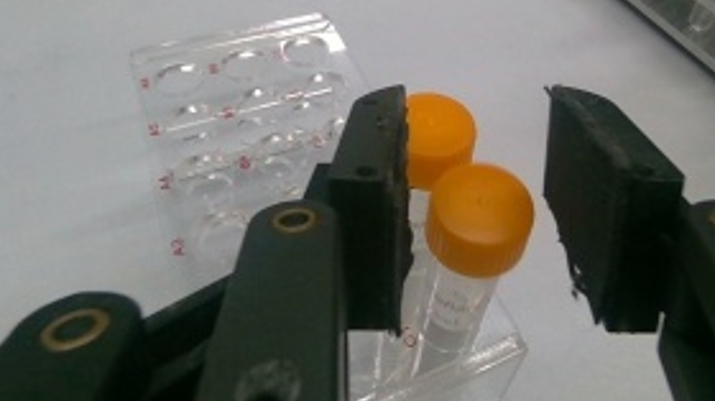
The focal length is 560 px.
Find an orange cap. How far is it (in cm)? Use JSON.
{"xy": [478, 223], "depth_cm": 9.8}
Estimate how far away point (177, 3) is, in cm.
35.2
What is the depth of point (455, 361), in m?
0.14
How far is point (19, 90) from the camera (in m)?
0.29
